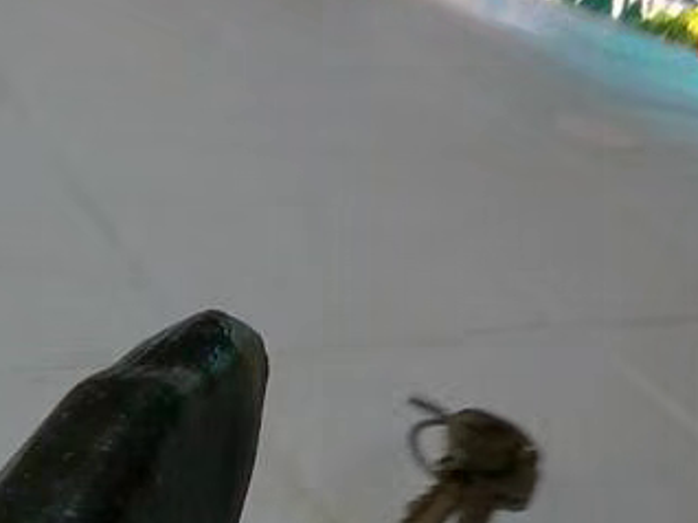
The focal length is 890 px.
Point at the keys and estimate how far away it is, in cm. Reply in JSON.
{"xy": [466, 475], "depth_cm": 19.5}
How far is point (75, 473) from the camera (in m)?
0.066
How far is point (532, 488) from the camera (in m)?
0.198
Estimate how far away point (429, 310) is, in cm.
25.2
